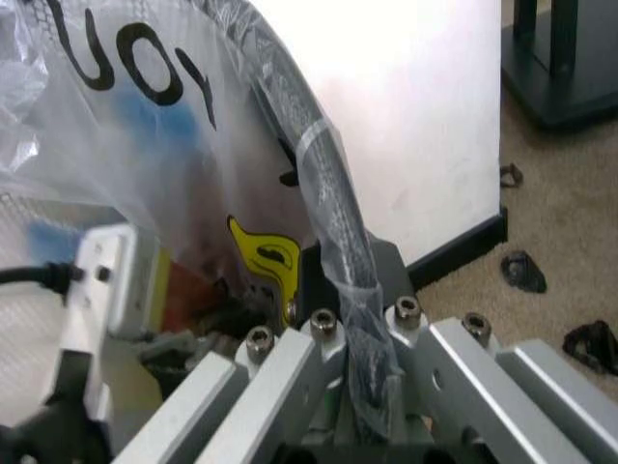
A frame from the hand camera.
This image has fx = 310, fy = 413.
- How far back from the lens is the spot at pixel (563,154) in inches? Leave out the unit.
= 25
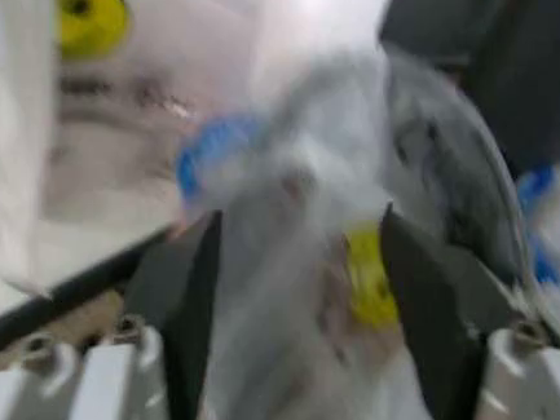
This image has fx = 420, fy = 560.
- How far back from the lens is the spot at pixel (39,42) in inches? Leave out the unit.
= 9
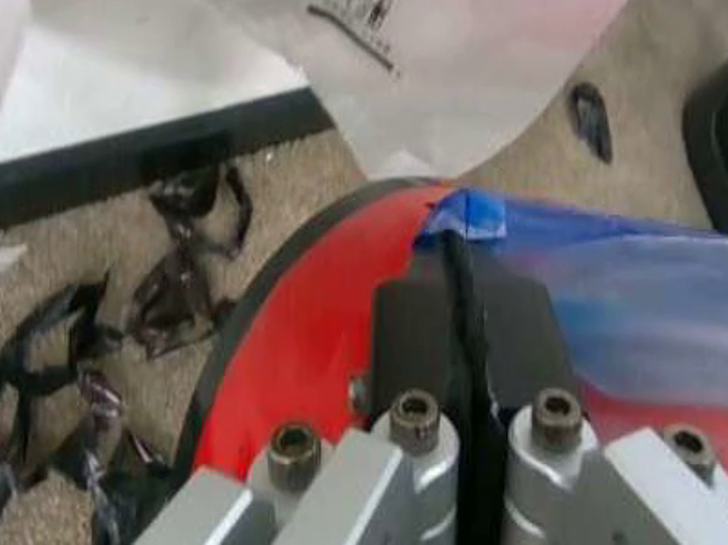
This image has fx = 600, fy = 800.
- How far back from the lens is the spot at pixel (136,375) in inches? Leave out the unit.
= 16
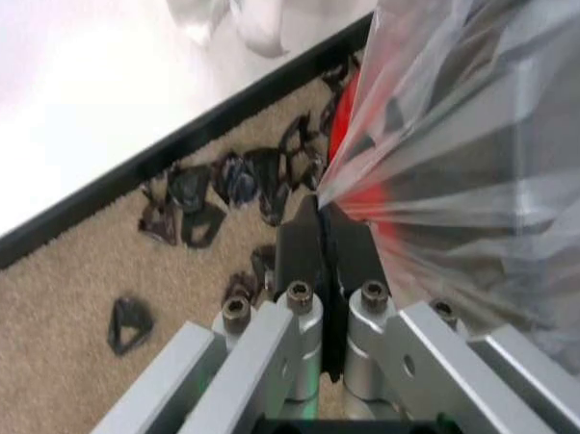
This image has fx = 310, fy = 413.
- How far back from the lens is the spot at pixel (251,174) in inches? Leave out the unit.
= 20
